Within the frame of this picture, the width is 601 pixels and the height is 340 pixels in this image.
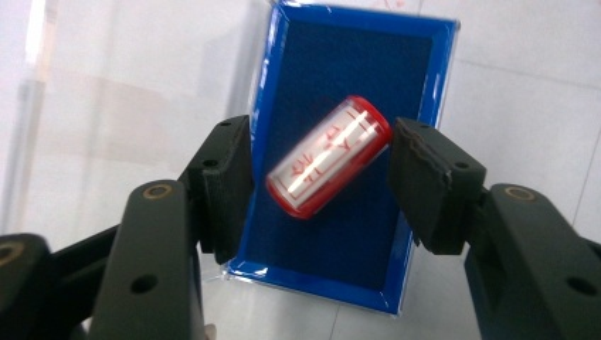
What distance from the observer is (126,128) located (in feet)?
0.557

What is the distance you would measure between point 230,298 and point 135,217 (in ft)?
0.369

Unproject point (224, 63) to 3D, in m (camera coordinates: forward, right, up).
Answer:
(0.162, -0.040, 0.057)

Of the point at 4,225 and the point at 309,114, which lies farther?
the point at 4,225

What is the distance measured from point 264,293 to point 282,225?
4.3cm

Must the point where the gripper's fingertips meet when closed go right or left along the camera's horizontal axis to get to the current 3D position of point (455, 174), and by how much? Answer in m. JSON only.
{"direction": "right", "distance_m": 0.034}

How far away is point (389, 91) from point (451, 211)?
7.5 centimetres

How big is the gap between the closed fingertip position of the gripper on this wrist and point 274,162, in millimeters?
42

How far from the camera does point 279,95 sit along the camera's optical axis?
14.5cm

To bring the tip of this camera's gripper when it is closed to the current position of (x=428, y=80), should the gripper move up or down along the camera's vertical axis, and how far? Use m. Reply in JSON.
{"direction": "up", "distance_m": 0.035}

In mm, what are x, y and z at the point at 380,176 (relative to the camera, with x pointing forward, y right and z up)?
(139, 36, -3)

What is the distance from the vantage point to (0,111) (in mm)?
179

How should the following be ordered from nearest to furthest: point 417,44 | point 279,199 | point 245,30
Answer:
point 279,199, point 417,44, point 245,30

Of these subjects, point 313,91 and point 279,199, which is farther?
point 313,91

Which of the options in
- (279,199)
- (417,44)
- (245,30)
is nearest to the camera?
(279,199)

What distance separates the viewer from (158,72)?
0.548 feet

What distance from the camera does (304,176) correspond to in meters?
0.089

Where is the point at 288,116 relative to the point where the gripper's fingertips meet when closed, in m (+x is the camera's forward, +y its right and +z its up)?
(0.037, -0.010, 0.020)

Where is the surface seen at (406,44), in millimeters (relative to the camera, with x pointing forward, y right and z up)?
(136, 47, 56)

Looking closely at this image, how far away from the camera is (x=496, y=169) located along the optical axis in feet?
0.478

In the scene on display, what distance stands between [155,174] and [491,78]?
17.8cm

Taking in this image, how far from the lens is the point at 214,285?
0.165 metres

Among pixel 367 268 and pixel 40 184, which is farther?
pixel 40 184

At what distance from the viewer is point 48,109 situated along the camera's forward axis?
0.176 meters

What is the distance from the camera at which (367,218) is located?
14.0 centimetres

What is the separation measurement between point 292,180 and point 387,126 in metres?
0.032

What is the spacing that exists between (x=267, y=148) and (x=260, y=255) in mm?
52
